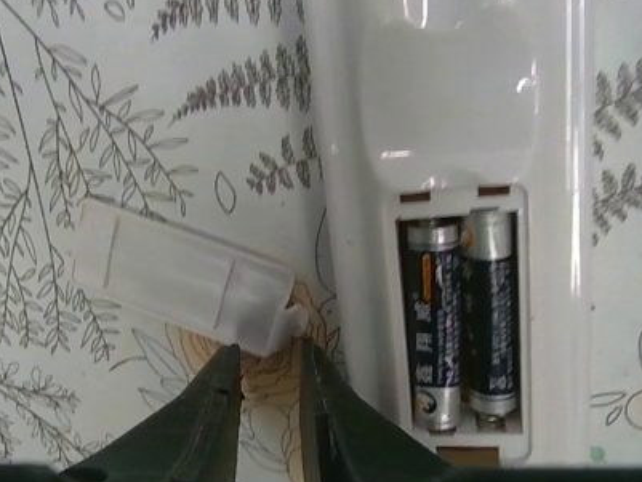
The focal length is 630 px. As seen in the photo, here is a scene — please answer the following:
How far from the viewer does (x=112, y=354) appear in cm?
16.2

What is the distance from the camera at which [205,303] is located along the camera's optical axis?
152 millimetres

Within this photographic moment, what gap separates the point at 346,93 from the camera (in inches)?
4.53

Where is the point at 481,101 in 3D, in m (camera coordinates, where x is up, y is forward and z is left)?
(0.023, 0.110, -0.027)

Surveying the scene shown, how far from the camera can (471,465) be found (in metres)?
0.127

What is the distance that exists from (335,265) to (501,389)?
0.041 metres

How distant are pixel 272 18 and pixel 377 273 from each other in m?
0.057

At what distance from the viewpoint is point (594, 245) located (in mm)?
133

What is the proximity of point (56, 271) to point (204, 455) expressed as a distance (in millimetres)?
90

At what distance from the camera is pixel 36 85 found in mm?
145

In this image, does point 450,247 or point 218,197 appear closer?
point 450,247

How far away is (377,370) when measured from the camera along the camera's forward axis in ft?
0.421

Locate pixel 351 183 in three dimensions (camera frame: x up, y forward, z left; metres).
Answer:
(0.011, 0.119, -0.005)

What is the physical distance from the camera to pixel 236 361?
135 mm

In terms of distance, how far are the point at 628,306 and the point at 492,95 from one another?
0.190ft

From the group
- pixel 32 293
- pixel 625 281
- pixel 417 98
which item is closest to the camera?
pixel 417 98

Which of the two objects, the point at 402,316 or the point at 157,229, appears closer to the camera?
the point at 402,316

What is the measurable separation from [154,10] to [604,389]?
0.420 feet

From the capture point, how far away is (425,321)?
124 mm

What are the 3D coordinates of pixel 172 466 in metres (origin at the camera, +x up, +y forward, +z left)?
(-0.028, 0.076, 0.019)

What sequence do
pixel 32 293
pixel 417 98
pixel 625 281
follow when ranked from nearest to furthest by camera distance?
pixel 417 98
pixel 625 281
pixel 32 293

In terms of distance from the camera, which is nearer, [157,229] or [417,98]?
[417,98]
